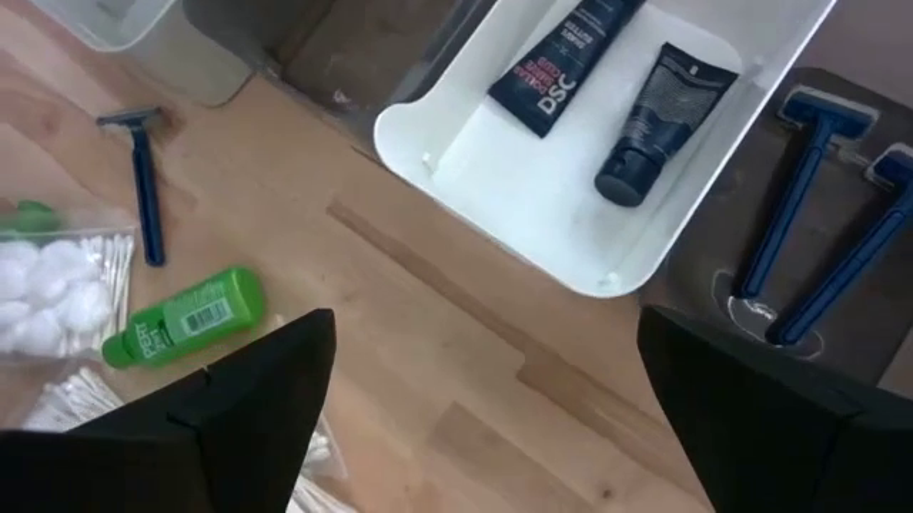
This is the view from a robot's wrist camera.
Is the white tray at (508, 178) nearer to the camera than the cap at (629, 173), or the other way round? The cap.
Hey, how wide's the cap at (629, 173) (inches)? Roughly is fine. Don't use digits. One inch.
Distance of the dark blue tube at (534, 91) from the lens (inches)? Roughly is fine. Don't use digits. Eleven inches.
